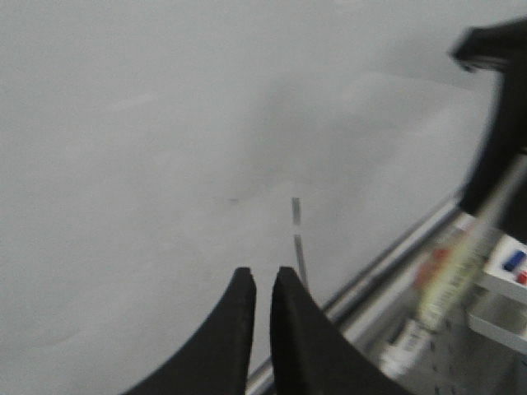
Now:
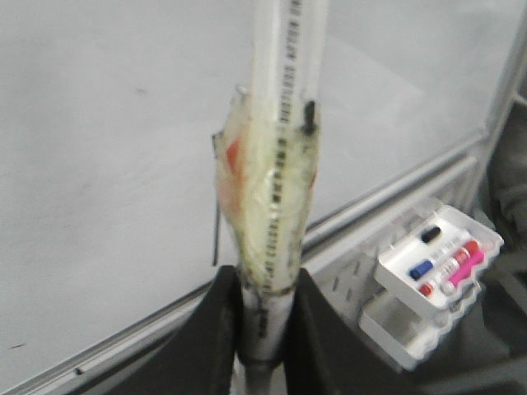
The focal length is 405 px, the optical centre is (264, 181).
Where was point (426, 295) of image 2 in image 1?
[523, 283]
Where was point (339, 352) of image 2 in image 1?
on the gripper
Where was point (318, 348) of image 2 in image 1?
on the gripper
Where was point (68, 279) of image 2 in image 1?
hidden
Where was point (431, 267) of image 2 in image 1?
[524, 255]
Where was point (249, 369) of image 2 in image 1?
moved
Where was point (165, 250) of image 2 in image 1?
hidden
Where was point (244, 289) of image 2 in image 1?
on the gripper
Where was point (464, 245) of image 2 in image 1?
out of view
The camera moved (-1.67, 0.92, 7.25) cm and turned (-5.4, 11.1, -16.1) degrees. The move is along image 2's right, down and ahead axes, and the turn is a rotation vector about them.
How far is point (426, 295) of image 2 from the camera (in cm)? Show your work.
In image 1: (523, 283)
Lens distortion: small
Without the rotation = (523, 283) rotated by (5.4, -11.1, 16.1) degrees = (392, 286)
Shift in x = 392 - 426 = -34 px
Pixels from centre = 392 - 264 = 128 px
Depth = (focal length * move right - pixels from centre * move ahead) / shift = (405 * (-1.67) - 128 * 7.25) / (-34) = (-676.35 - 928) / (-34) = -1604.35 / (-34) = 47.2 cm
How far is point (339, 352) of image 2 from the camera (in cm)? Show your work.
In image 1: it moves with the camera, so can't triangulate
Depth by eye ~ 7.4 cm
